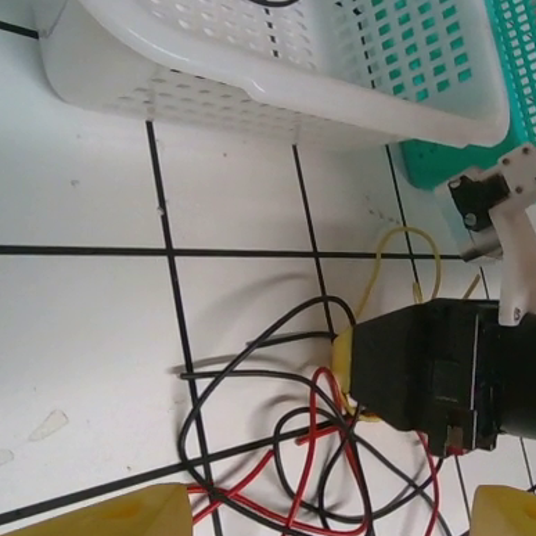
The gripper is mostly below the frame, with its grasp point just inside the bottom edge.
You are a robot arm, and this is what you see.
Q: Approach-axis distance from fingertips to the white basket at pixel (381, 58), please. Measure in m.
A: Counting only the direction the gripper points, the white basket at pixel (381, 58) is ahead of the jaw tips by 0.324 meters.
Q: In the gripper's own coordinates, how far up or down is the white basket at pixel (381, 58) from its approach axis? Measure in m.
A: In the end effector's frame, the vertical correction needed to align with the white basket at pixel (381, 58) is 0.061 meters up.
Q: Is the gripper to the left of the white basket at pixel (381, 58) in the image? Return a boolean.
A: True
